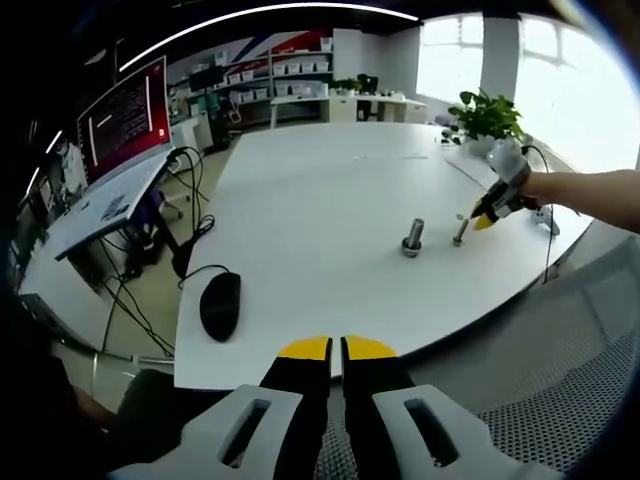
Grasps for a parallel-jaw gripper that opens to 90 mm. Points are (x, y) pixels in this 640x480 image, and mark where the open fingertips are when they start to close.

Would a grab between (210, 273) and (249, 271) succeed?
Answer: No

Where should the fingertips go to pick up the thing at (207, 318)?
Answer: [[199, 321], [243, 322]]

